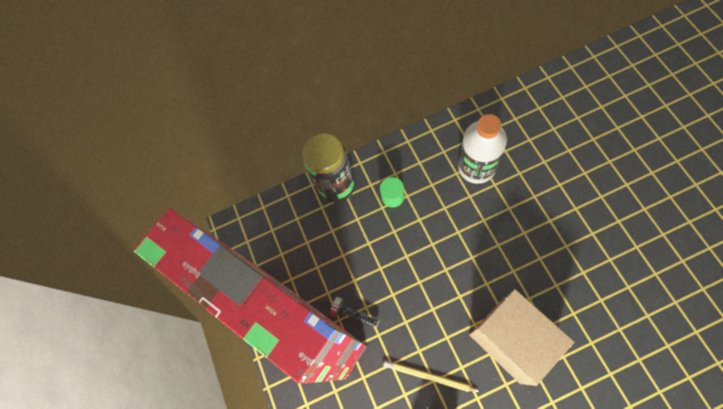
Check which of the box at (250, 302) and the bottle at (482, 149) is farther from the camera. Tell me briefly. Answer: The bottle.
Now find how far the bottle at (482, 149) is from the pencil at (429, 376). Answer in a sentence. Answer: They're about 32.1 cm apart.
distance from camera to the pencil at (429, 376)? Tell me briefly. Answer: Roughly 64.0 cm from the viewpoint.
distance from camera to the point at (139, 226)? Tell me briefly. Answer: Looks like 144.7 cm.
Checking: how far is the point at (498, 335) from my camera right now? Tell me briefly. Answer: 56.6 cm from the camera.
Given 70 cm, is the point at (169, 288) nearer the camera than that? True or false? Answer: False
